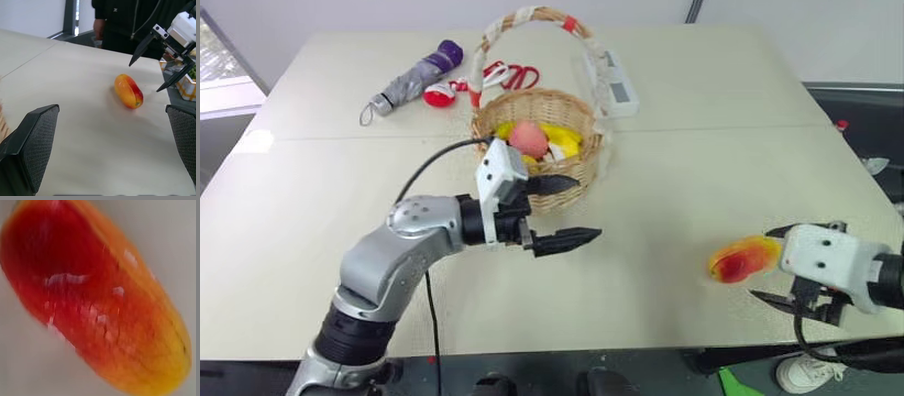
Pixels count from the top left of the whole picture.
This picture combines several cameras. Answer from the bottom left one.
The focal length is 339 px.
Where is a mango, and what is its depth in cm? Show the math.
Position in the image: (94, 326)
Edges: (61, 335), (137, 250)
Span in the image = √((137 - 61)² + (335 - 250)²) = 114 px
Actual span ≈ 4.6 cm
Depth = focal length × actual span / span in the image = 339 × 4.6 / 114 = 13.7 cm
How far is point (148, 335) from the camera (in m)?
0.134
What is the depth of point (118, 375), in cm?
14.1
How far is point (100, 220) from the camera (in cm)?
12.8
